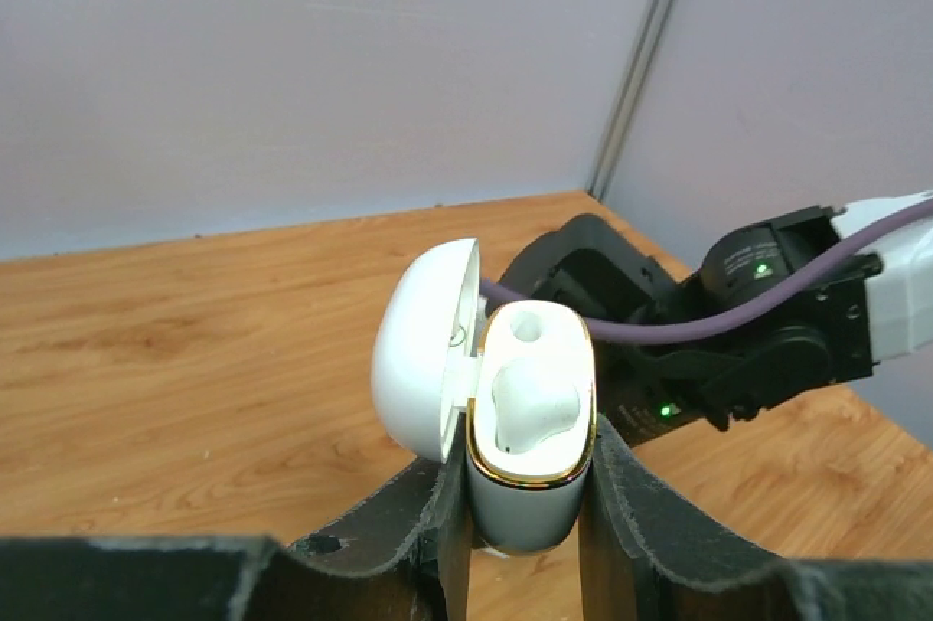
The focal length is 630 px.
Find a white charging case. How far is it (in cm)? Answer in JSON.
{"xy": [514, 375], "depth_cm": 10.7}
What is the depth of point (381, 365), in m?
0.098
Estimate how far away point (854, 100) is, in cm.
73.7
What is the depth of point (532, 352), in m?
0.119
